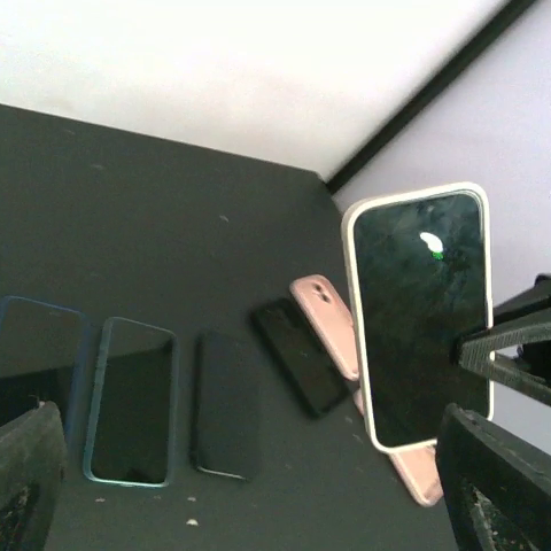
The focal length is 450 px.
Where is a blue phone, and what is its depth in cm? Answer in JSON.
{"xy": [130, 436], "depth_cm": 37.1}
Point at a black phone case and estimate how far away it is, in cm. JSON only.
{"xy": [281, 324], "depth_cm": 56.7}
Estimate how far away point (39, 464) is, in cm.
8.3
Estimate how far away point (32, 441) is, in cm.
8.1
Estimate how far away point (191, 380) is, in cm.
44.6
